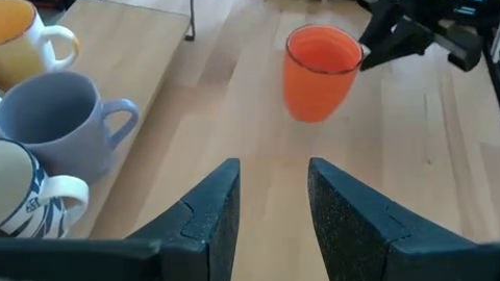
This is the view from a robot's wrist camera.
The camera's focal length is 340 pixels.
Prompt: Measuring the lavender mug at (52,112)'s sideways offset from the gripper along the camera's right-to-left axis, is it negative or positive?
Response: Positive

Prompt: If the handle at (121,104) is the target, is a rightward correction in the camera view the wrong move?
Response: Yes

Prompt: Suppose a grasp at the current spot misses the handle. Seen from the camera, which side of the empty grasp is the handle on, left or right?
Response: Left

